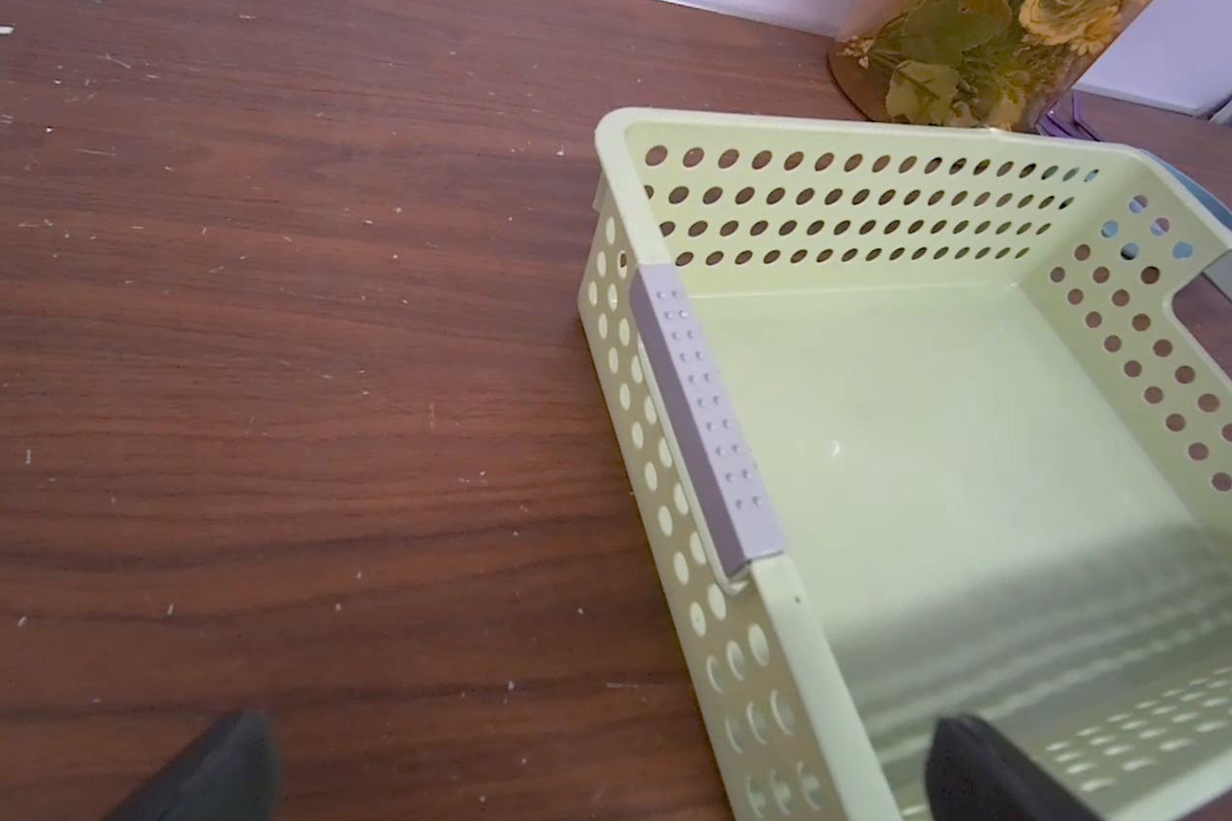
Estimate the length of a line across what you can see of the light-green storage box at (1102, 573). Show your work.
Physical size ≈ 24.6 cm
Opposite edges: (966, 132), (1177, 817)
Size in the image = sqrt((1177 - 966)^2 + (817 - 132)^2) = 717 px
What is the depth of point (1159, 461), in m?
0.322
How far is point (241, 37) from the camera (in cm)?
32.6
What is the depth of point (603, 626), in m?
0.208
